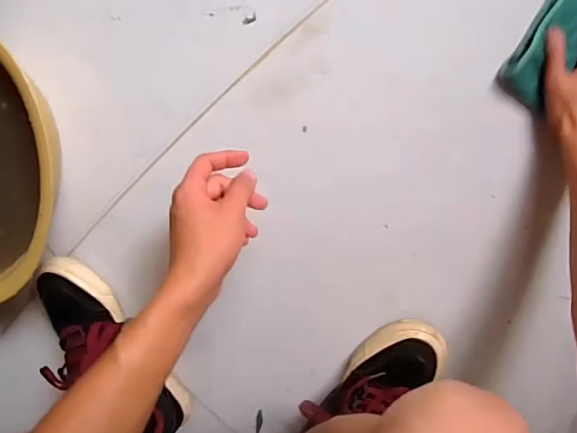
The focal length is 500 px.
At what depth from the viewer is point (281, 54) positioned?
1.669ft

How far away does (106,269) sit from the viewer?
1.955 ft

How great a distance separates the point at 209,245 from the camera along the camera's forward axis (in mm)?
395

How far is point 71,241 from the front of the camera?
23.36 inches

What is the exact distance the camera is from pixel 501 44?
46.9 cm

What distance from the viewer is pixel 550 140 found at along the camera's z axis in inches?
19.56

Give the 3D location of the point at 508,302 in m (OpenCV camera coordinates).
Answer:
(0.265, 0.104, 0.557)

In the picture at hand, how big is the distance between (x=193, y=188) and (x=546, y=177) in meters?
0.384

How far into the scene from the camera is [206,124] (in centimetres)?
53.7

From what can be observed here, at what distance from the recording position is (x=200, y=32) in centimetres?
50.9

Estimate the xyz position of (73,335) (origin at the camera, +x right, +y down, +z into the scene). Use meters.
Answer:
(-0.264, 0.147, 0.563)

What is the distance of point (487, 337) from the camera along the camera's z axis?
567 millimetres

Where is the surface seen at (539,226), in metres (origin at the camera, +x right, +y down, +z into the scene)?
(0.290, 0.012, 0.528)
